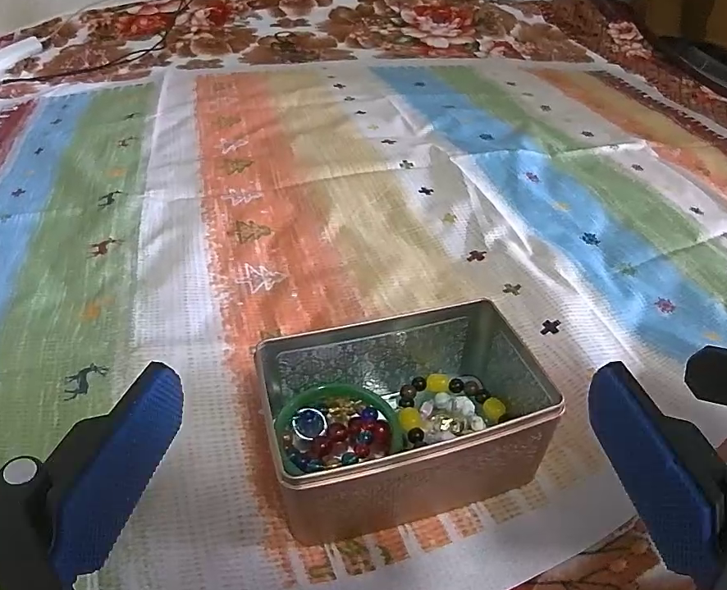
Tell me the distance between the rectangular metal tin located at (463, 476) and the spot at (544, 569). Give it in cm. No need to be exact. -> 7 cm
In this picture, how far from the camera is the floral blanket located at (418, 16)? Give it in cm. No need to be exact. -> 103 cm
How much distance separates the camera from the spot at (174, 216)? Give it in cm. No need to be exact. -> 47 cm
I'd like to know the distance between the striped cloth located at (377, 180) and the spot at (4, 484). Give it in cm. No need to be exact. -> 50 cm
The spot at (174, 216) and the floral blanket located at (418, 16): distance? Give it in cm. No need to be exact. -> 86 cm
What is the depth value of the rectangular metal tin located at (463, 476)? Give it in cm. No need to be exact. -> 24 cm
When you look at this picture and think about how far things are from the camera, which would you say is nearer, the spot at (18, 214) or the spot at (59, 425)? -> the spot at (59, 425)
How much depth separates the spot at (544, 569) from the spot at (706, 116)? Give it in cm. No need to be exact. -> 61 cm
